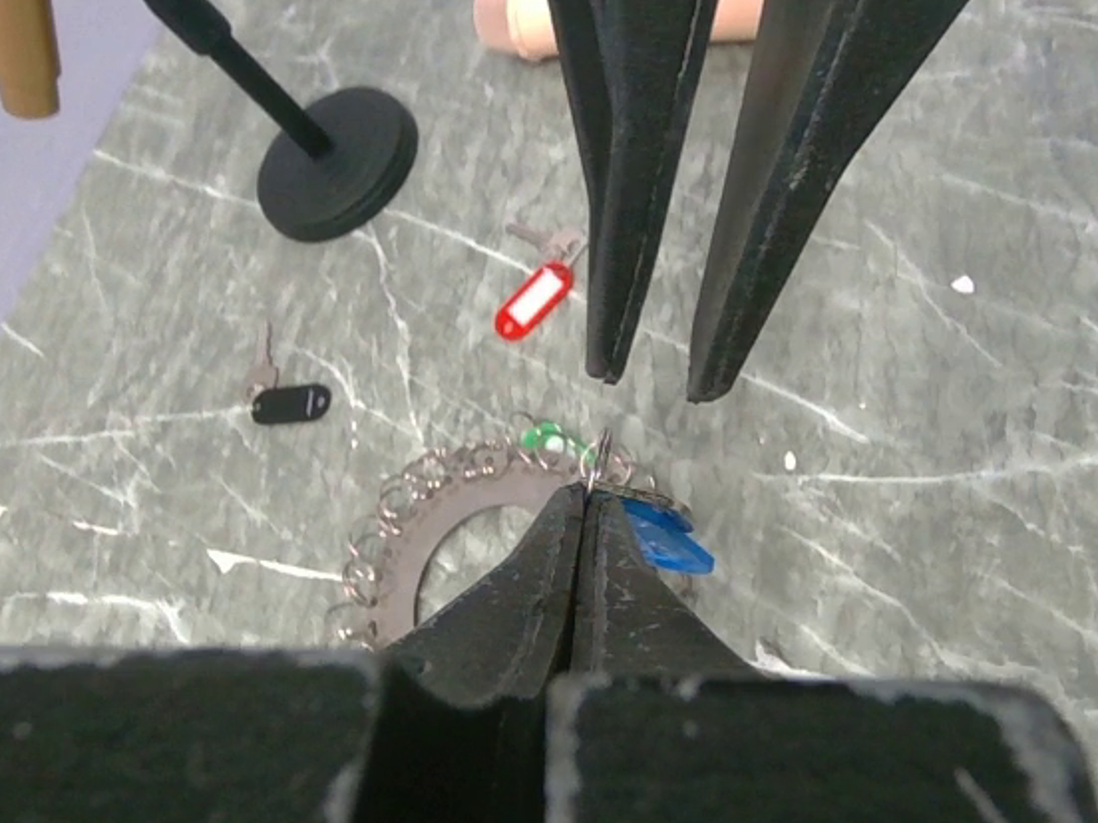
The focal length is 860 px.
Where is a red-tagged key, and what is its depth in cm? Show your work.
Location: (549, 283)
Opposite edges: (500, 335), (566, 266)
Apparent size = √((566 − 500)² + (335 − 266)²) = 95 px
Physical size ≈ 4.9 cm
Distance = focal length × physical size ÷ apparent size = 860 × 4.9 ÷ 95 = 44.4 cm
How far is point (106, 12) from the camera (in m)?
0.66
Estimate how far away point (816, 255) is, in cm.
39.7
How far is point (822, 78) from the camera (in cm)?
10.4
